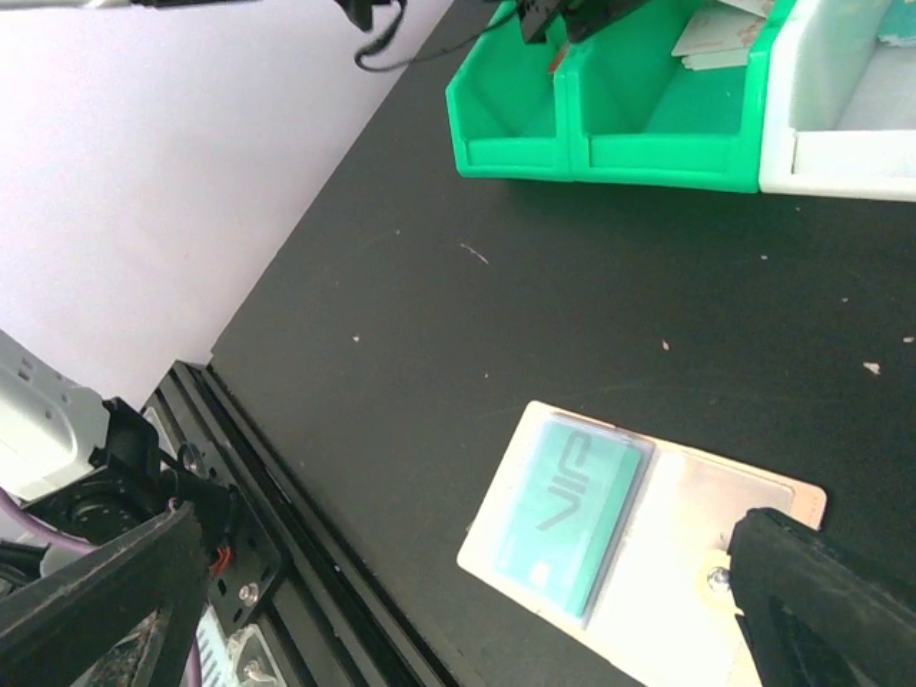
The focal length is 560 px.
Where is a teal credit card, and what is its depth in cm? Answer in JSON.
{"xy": [583, 465], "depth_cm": 29.4}
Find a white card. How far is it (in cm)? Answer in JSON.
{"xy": [720, 27], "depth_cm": 36.7}
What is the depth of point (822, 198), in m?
0.291
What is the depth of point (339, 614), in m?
0.354
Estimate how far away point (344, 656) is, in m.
0.341
